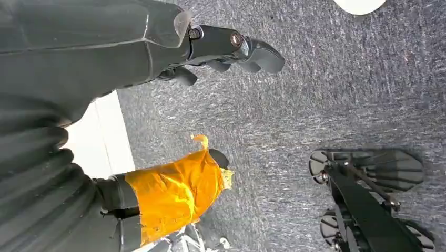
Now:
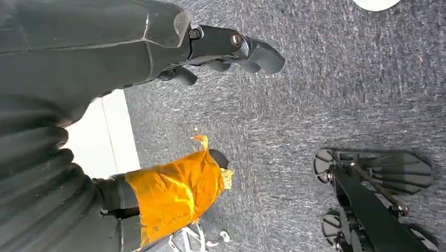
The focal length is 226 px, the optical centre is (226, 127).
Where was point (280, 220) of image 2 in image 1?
[278, 223]
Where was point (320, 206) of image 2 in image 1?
[318, 207]
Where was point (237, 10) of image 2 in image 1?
[228, 18]
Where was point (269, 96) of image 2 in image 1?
[262, 101]
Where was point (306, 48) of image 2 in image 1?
[297, 52]
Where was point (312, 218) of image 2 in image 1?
[310, 220]
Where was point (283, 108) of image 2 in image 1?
[276, 112]
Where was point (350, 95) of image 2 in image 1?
[341, 96]
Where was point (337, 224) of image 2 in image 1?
[335, 224]
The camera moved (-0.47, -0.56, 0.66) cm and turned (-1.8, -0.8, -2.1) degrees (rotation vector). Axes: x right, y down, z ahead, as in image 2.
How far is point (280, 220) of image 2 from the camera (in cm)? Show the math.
Same point in image 1: (278, 223)
Lens distortion: small
With the camera's turn undone = (278, 223) rotated by (1.8, 0.8, 2.1) degrees = (277, 217)
Parallax in x = 277 - 280 = -3 px, too small to triangulate
Depth by eye ≈ 69.2 cm
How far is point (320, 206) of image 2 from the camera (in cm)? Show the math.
Same point in image 1: (318, 207)
Lens distortion: small
With the camera's turn undone = (318, 207) rotated by (1.8, 0.8, 2.1) degrees = (318, 203)
Parallax in y = 203 - 206 = -3 px, too small to triangulate
Depth by eye ≈ 59.7 cm
